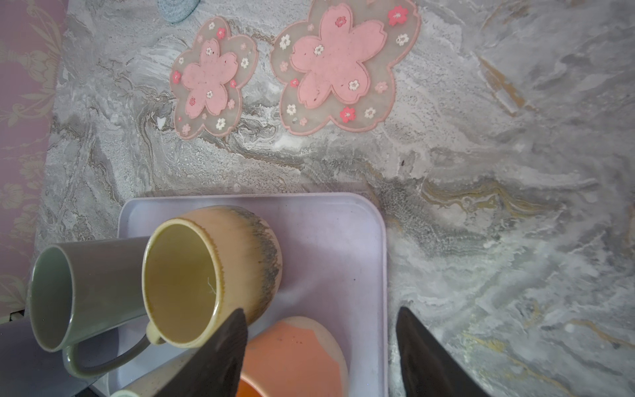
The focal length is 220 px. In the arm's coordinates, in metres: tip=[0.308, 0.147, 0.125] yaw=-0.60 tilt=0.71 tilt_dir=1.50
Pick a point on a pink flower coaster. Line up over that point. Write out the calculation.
Pink flower coaster: at (215, 68)
Where the gripper would land: (367, 271)
Error right in the image ≈ -0.189 m
Error up in the image ≈ 0.229 m
Image right, in the arm's axes = (cos(yaw), sin(yaw)) = (cos(-0.60), sin(-0.60)) = (0.825, -0.565)
Image up, in the arm's axes = (-sin(yaw), cos(yaw)) = (0.565, 0.825)
Move = error right × image right + error up × image up = -0.189 × (0.825, -0.565) + 0.229 × (0.565, 0.825) = (-0.027, 0.296) m
Goal = tip + move = (0.308, 0.147) + (-0.027, 0.296) = (0.281, 0.443) m
Distance to move = √((-0.027)² + 0.296²) = 0.297 m
Already lined up (within 0.02 m)? 0.297 ≥ 0.02, so no
